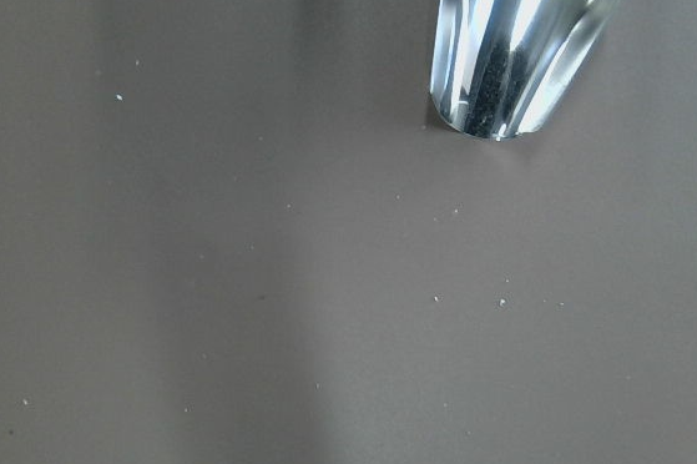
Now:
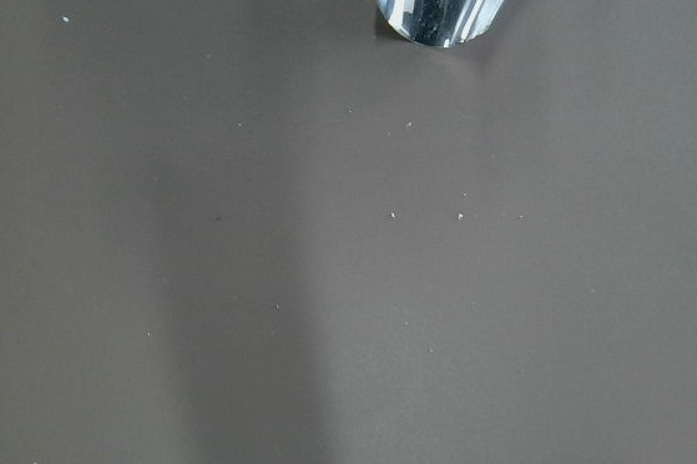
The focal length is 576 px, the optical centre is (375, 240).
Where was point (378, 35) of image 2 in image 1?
[428, 125]
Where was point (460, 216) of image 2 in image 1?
[502, 302]
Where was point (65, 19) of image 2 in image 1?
[118, 97]
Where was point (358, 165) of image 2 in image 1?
[404, 248]
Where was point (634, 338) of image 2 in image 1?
[667, 425]
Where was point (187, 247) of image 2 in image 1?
[230, 324]
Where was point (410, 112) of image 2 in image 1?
[457, 199]
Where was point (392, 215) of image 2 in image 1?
[435, 298]
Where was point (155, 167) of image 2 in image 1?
[201, 245]
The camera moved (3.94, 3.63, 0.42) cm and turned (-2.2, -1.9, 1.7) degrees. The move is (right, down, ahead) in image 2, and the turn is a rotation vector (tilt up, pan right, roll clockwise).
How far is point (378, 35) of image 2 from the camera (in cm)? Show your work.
Same point in image 1: (428, 125)
Lens distortion: small
Without the rotation = (428, 125) rotated by (2.2, 1.9, -1.7) degrees = (444, 100)
Parallax in x = 444 - 378 = 66 px
Pixels from centre = 444 - 375 = 69 px
Depth = (focal length × move right - pixels from centre × move ahead) / parallax = (576 × 3.94 - 69 × 0.42) / 66 = (2269.44 - 28.98) / 66 = 2240.46 / 66 = 33.9 cm
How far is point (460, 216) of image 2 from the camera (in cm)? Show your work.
Same point in image 1: (502, 302)
Lens distortion: small
Without the rotation = (502, 302) rotated by (2.2, 1.9, -1.7) degrees = (523, 276)
Parallax in x = 523 - 460 = 63 px
Pixels from centre = 523 - 375 = 148 px
Depth = (focal length × move right - pixels from centre × move ahead) / parallax = (576 × 3.94 - 148 × 0.42) / 63 = (2269.44 - 62.16) / 63 = 2207.28 / 63 = 35.0 cm
